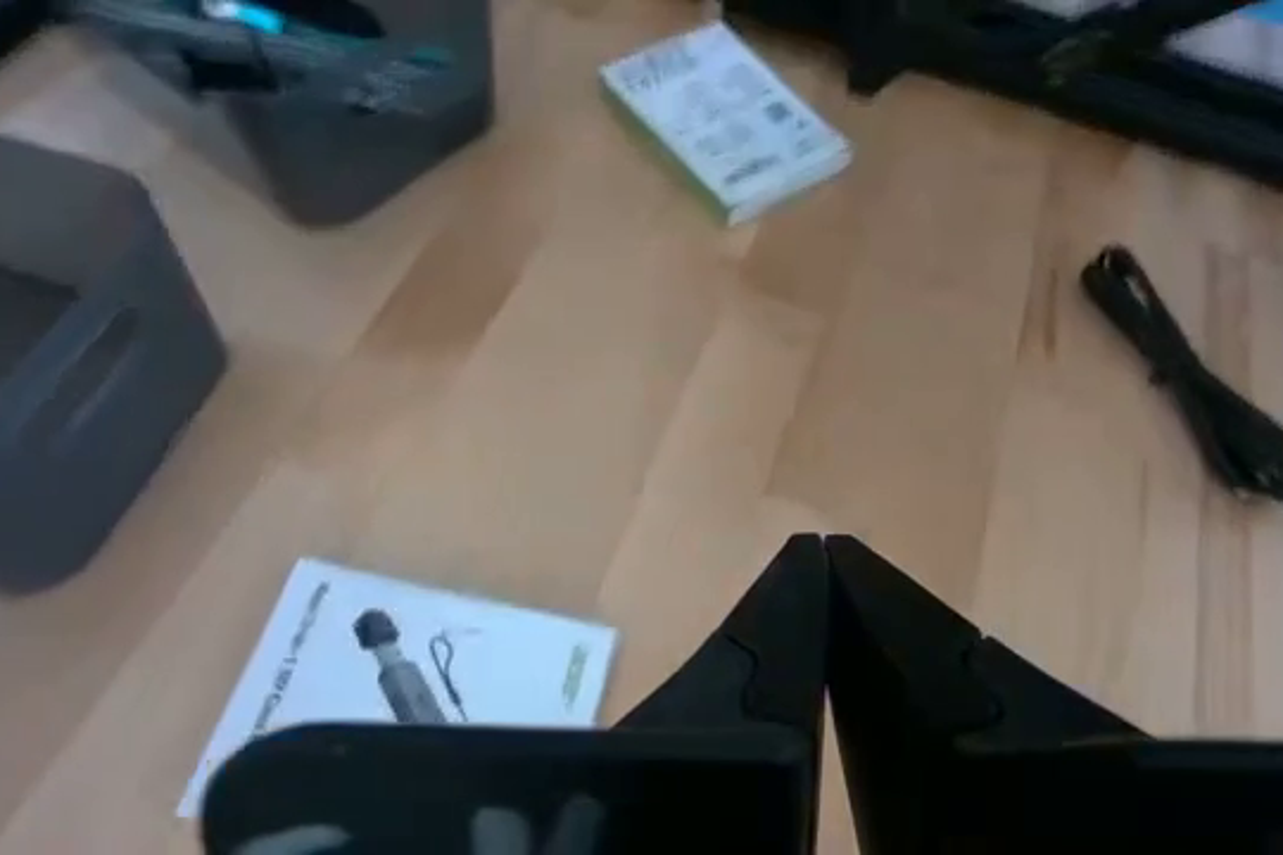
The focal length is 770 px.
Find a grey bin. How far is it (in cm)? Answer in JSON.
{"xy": [89, 336], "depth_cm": 24.2}
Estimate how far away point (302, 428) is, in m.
0.312
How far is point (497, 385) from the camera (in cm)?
33.3
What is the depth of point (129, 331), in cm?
25.8
